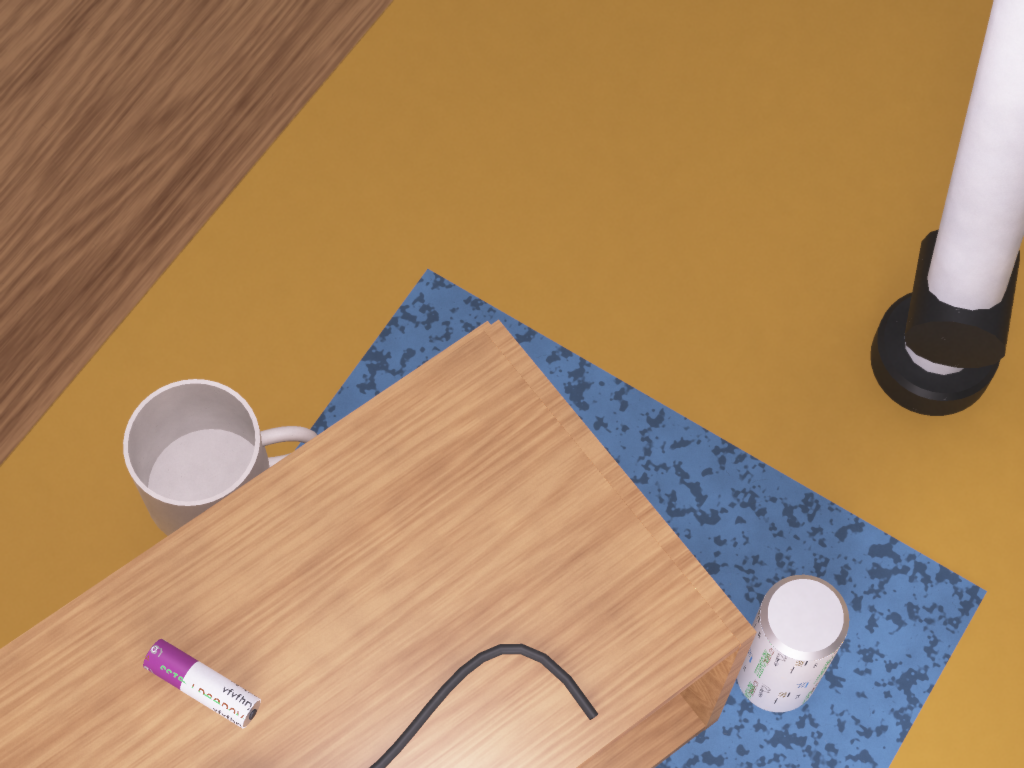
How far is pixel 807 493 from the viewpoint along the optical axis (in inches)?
51.92

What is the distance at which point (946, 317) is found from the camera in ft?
4.022

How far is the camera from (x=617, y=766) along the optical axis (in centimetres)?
123.2

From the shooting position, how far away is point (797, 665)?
3.771ft

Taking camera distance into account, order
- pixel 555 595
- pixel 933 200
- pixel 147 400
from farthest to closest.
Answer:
pixel 933 200 > pixel 147 400 > pixel 555 595

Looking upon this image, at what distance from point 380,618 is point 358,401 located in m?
0.299

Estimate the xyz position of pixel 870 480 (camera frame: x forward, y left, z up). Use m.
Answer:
(1.324, -0.245, -0.066)

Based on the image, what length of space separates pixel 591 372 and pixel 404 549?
1.012 feet

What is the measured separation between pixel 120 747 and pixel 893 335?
599mm

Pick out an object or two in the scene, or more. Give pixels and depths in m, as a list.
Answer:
- battery (202,683): 1.036 m
- mug (196,449): 1.324 m

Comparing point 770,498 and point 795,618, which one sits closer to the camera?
point 795,618

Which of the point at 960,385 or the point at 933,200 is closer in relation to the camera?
the point at 960,385

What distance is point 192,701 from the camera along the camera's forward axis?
1.051m

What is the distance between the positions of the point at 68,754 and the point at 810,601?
43.6 centimetres

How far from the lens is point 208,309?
4.499 ft

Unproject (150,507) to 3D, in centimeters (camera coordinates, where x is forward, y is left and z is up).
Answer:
(126.2, 23.6, -8.1)

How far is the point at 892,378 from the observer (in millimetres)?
1321

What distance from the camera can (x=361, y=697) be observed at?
3.453 ft
